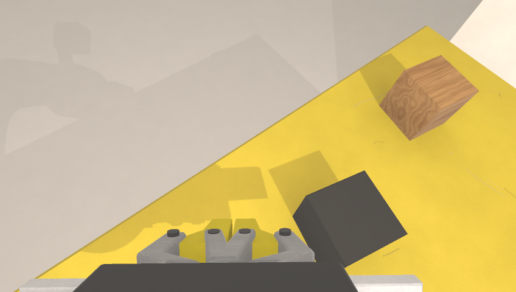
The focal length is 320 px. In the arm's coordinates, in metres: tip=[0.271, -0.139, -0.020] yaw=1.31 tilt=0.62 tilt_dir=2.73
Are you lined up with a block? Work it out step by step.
Block: pixel (347, 221)
Where the gripper would land if it went straight down: (230, 258)
Gap right in the picture ~ 0.057 m
Gap up in the picture ~ 0.012 m
Picture right, in the arm's axes = (cos(yaw), sin(yaw)) = (cos(1.31), sin(1.31)) = (0.258, 0.966)
Picture up, in the arm's axes = (-sin(yaw), cos(yaw)) = (-0.966, 0.258)
Move = gap right * picture right + gap up * picture up = 0.057 * (0.258, 0.966) + 0.012 * (-0.966, 0.258) = (0.003, 0.058) m
New position = tip + move = (0.271, -0.139) + (0.003, 0.058) = (0.274, -0.081) m
Distance to move = sqrt(0.003**2 + 0.058**2) = 0.058 m
Lined up (within 0.02 m)? 0.058 >= 0.02, so no
